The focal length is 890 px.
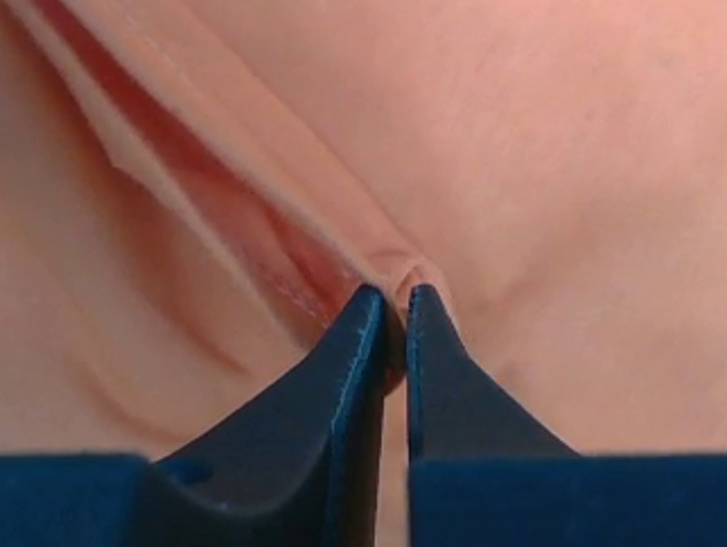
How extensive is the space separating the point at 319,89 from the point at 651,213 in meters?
0.076

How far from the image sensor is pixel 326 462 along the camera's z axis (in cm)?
8.3

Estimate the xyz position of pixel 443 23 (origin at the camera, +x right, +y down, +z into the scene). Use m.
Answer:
(0.017, -0.053, 0.185)

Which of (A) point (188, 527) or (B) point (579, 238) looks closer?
(A) point (188, 527)

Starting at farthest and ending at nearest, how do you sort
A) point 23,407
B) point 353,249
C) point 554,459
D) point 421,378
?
point 23,407
point 353,249
point 421,378
point 554,459

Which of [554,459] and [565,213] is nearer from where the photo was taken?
[554,459]

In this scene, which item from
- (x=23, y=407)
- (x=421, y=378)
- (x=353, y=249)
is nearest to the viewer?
(x=421, y=378)

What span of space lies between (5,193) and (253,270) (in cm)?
5.7

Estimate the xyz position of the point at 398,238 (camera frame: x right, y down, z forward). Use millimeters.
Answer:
(8, -8, 185)

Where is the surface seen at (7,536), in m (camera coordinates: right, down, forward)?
(-0.013, 0.010, 0.035)

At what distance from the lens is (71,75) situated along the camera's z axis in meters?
0.187

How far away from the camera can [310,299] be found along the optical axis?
184mm

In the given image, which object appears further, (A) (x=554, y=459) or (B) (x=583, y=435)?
(B) (x=583, y=435)

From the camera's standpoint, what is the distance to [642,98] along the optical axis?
7.27 inches

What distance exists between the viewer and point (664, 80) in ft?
0.604

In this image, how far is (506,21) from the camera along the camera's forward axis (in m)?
0.184

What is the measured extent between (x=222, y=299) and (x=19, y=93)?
0.061 metres

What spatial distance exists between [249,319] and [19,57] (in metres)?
0.074

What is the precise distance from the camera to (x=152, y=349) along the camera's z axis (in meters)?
0.195

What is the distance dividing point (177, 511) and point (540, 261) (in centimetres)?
15.4

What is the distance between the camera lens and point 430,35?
0.607 feet

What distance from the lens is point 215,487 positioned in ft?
0.244

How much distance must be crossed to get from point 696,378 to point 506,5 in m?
0.090
